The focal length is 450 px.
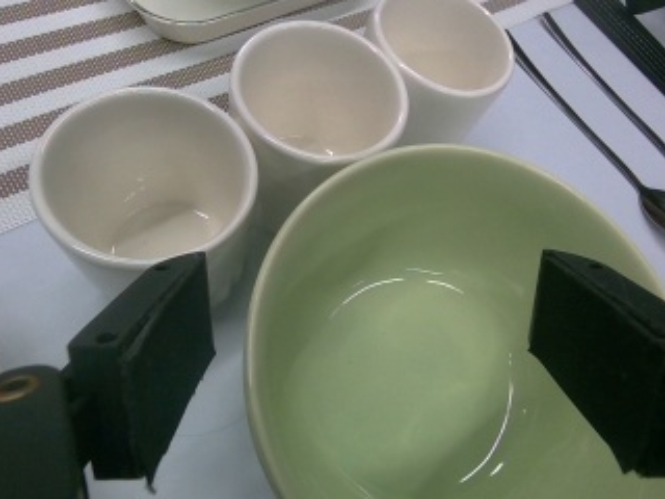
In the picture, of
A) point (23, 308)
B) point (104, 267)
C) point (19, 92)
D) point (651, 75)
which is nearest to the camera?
point (104, 267)

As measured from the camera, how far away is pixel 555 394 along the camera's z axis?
0.154m

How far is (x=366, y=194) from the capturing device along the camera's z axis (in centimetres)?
13.4

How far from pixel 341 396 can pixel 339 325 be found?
24 millimetres

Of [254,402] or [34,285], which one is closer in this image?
[254,402]

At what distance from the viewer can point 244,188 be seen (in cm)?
13.8

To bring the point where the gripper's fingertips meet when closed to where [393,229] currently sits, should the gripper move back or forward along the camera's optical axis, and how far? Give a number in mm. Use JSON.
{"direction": "forward", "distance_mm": 40}

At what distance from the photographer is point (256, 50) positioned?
159 millimetres

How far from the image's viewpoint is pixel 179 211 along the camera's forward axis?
0.190 m

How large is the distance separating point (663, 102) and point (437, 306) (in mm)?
269

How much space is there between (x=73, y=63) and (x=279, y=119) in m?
0.108

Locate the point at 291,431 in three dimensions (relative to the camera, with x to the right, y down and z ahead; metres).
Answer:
(-0.012, 0.055, 0.137)

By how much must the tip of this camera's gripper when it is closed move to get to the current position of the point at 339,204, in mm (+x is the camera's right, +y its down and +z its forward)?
(-7, -20, 15)

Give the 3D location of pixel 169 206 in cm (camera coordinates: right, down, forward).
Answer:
(-6.9, -1.8, 18.9)

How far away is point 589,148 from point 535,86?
52 mm

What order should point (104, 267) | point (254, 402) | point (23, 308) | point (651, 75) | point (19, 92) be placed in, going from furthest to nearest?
point (651, 75) > point (19, 92) > point (23, 308) > point (104, 267) > point (254, 402)

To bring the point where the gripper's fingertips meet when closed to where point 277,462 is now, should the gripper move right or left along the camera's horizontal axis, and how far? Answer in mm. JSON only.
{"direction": "left", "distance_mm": 20}

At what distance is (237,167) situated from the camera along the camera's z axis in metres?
0.147

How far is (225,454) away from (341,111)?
0.146 metres

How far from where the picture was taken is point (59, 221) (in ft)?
0.392

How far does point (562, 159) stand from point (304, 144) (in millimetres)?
158

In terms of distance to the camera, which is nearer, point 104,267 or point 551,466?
point 104,267

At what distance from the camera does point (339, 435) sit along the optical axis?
0.147 meters

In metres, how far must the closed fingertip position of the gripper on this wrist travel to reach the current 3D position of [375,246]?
0.044

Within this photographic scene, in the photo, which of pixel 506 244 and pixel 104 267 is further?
pixel 506 244

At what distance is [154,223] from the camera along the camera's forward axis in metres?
0.187

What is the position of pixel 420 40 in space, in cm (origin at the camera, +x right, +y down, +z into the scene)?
(4.2, -10.0, 21.6)
